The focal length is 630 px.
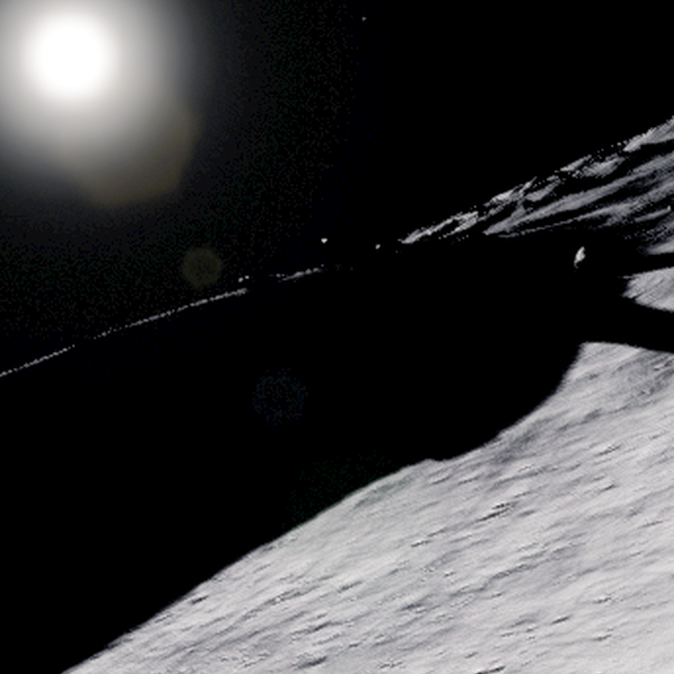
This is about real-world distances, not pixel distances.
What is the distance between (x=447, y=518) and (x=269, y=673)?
11.6m

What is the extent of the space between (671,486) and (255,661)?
15892 millimetres

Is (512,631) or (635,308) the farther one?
(635,308)

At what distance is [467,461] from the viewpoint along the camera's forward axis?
37.6m

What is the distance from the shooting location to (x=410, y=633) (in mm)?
20175

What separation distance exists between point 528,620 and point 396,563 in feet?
28.6

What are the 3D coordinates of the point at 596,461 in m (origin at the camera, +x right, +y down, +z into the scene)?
(11.10, 5.53, 30.32)

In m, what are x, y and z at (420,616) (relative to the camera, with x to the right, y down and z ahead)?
(2.44, 9.03, 21.16)

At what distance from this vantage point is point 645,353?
4376 centimetres

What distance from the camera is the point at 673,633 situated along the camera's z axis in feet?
51.2

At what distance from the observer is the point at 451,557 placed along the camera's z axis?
2519cm

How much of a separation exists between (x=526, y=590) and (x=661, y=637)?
5133 mm

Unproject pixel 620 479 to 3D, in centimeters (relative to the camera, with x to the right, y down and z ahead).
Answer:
(1076, 560, 2706)

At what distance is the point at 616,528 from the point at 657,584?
4583 millimetres

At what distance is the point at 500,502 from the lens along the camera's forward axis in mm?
29349

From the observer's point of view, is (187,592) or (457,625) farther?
(187,592)

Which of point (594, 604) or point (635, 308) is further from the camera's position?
point (635, 308)

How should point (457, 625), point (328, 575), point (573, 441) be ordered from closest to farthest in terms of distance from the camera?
1. point (457, 625)
2. point (328, 575)
3. point (573, 441)

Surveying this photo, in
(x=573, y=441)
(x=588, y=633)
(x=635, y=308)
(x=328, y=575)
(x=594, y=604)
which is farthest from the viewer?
(x=635, y=308)

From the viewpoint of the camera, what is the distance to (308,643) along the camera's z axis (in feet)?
73.0

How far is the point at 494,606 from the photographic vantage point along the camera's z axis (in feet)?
65.9

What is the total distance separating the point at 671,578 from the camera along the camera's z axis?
59.6 feet

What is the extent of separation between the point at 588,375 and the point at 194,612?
2948cm
